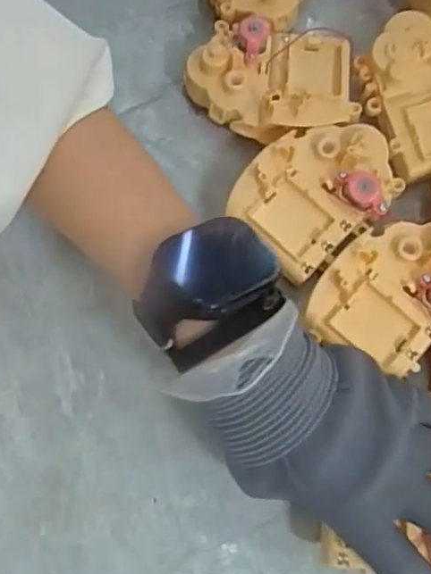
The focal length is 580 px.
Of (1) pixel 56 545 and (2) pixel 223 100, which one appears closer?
(1) pixel 56 545

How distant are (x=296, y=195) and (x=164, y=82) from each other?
0.422ft

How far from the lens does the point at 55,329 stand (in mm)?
341

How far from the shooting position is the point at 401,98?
35.4 centimetres

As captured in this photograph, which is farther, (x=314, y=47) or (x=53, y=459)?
(x=314, y=47)

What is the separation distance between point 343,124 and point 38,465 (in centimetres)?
26.2

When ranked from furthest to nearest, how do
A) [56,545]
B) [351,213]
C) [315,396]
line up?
[351,213] > [56,545] > [315,396]

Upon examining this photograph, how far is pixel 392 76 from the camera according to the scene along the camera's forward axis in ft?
1.149

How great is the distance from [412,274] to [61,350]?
203mm

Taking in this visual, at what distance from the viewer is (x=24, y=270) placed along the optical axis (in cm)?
35.1

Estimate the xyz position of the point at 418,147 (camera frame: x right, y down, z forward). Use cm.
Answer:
(11.8, -8.0, 34.9)

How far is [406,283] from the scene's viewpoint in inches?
12.64

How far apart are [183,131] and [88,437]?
19.9cm

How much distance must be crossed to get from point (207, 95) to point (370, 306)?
0.162 metres

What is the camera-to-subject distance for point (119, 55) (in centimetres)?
40.7

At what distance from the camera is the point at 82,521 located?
0.307 m

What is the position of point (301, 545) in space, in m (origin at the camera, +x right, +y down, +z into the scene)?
(0.046, 0.140, 0.304)

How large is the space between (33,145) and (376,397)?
18.1cm

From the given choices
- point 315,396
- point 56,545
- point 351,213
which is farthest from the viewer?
point 351,213

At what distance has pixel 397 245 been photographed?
0.325 meters

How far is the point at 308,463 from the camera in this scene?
0.796 feet

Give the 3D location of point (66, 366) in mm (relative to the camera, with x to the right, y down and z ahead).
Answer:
(-87, 47, 335)
